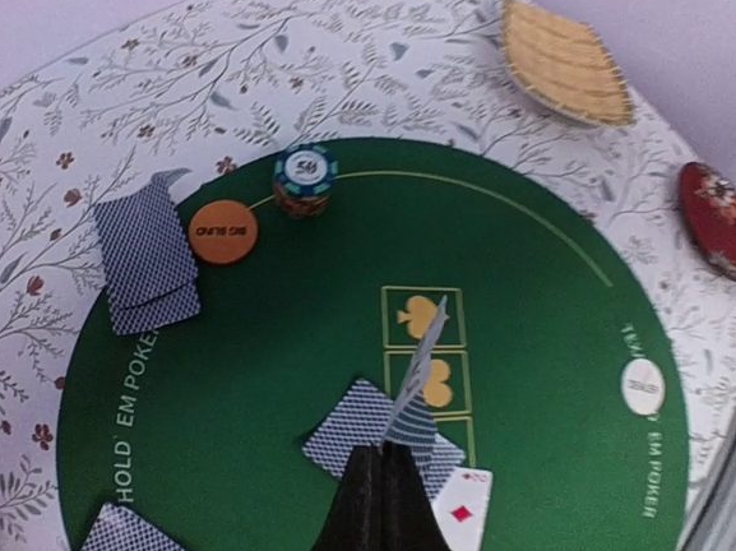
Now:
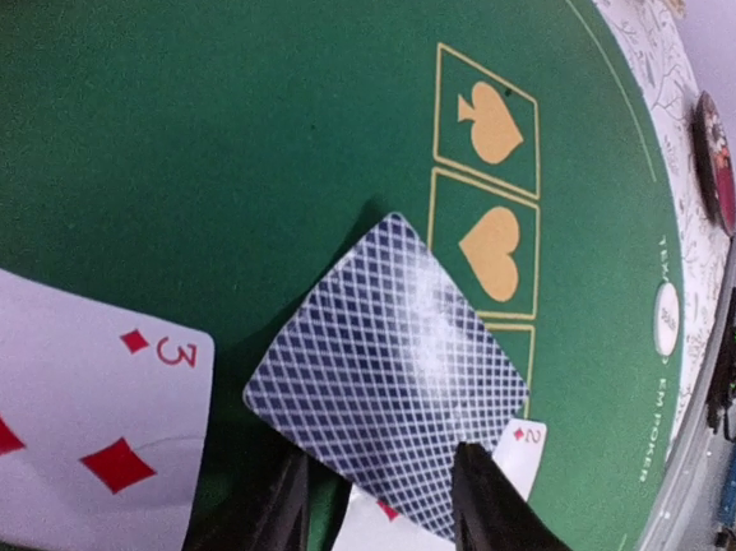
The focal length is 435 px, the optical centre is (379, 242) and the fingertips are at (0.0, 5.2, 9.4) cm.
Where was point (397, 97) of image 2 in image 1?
[361, 324]
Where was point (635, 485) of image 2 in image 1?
[638, 519]
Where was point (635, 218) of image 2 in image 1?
[581, 324]
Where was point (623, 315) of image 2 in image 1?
[573, 396]
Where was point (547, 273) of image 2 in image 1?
[479, 385]
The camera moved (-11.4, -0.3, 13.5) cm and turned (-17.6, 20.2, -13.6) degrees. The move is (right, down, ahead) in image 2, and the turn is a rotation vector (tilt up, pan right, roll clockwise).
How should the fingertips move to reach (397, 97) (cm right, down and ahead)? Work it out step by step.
Same point in image 1: (361, 324)
Lens distortion: small
Without the rotation = (361, 324) rotated by (17.6, -20.2, 13.6) degrees = (195, 164)
Disparity in x = 195 − 397 = -202 px
Pixels from centre = 195 − 379 = -184 px
Depth = (focal length × move right − pixels from centre × move ahead) ÷ disparity = (435 × (-11.4) − (-184) × 13.5) ÷ (-202) = (-4959 − (-2484)) ÷ (-202) = -2475 ÷ (-202) = 12.3 cm
Right of the camera = (x − centre x) × depth ÷ focal length = (397 − 379) × 12.3 ÷ 435 = 0.5 cm
Down from the camera = (y − centre y) × depth ÷ focal length = (97 − 242) × 12.3 ÷ 435 = -4.1 cm
From the fingertips = (right, down, depth) − fingertips = (0.5, -4.1, 12.3) − (0.0, 5.2, 9.4) = (0.5, -9.3, 2.9) cm
Between the fingers? no
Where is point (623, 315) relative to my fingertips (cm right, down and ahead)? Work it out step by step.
Same point in image 1: (573, 396)
Lens distortion: noticeable, but triangulation still works here
Without the rotation = (573, 396) rotated by (17.6, -20.2, 13.6) degrees = (382, 269)
Disparity in x = 382 − 623 = -241 px
Pixels from centre = 382 − 379 = 3 px
Depth = (focal length × move right − pixels from centre × move ahead) ÷ disparity = (435 × (-11.4) − 3 × 13.5) ÷ (-241) = (-4959 − 40.5) ÷ (-241) = -4999.5 ÷ (-241) = 20.7 cm
Right of the camera ≈ 13.1 cm
Down from the camera ≈ 4.0 cm
From the fingertips = (right, down, depth) − fingertips = (13.1, 4.0, 20.7) − (0.0, 5.2, 9.4) = (13.1, -1.2, 11.3) cm
Between the fingers? no
